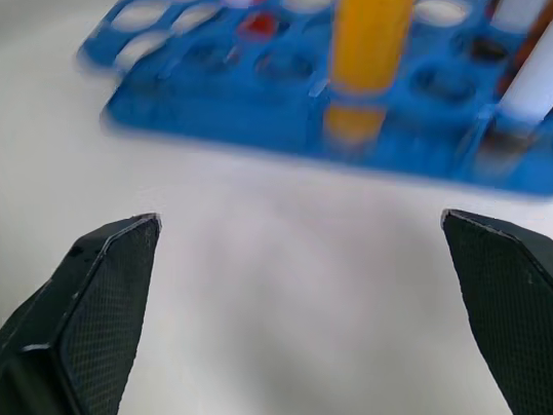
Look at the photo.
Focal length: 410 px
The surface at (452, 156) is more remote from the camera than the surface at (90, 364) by 12.8 centimetres.
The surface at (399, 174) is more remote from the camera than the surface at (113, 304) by 12.5 centimetres.
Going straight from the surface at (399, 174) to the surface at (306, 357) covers 9.8 centimetres.
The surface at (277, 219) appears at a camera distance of 18.4 centimetres.
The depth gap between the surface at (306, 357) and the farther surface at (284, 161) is 5.9 centimetres.
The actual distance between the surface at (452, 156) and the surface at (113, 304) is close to 16.8 centimetres.
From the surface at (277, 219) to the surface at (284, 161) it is 3.6 centimetres.
